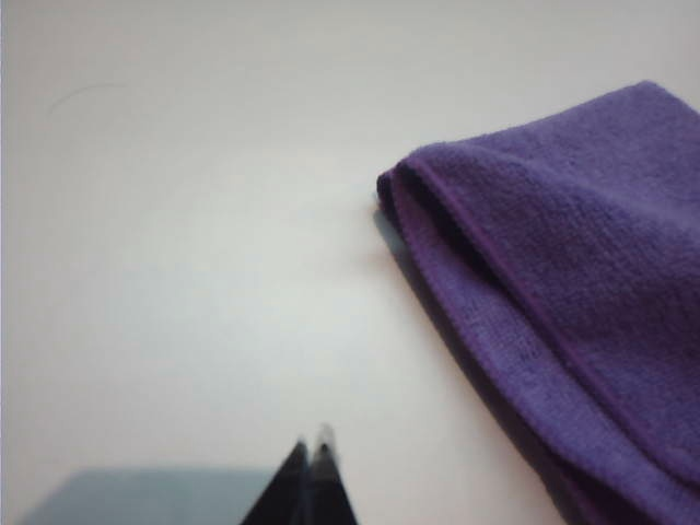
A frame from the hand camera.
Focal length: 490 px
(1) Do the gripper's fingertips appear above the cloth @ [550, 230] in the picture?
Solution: no
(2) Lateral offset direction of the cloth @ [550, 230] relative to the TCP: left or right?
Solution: right
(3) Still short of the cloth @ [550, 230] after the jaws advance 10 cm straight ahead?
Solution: no
